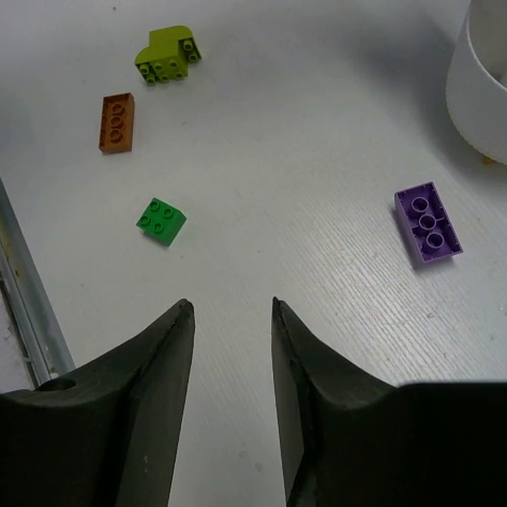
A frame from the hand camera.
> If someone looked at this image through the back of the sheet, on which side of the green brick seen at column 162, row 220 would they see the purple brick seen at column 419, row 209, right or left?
Left.
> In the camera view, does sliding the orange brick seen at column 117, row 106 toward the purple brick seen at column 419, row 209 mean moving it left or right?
Right.
